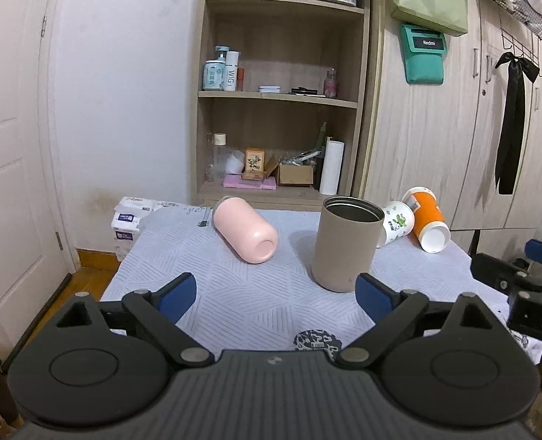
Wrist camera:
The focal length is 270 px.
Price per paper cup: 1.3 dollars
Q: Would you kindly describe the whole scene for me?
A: A table covered with a pale cloth holds several cup-like objects, some lying on their sides and one standing upright. Behind it are wooden shelves with assorted items, tall cabinets on the right and a white door on the left. Dark gripper parts fill the bottom of the view.
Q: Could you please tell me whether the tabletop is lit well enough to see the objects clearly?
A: Yes, the tabletop is brightly lit and the objects on it are clear.
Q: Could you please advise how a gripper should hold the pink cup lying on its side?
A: Gently, around its sides
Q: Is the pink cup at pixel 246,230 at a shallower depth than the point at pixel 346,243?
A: Nope.
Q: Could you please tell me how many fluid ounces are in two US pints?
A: 32 US fluid ounces
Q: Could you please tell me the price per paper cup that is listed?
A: The listed price is 1.3 dollars per paper cup.
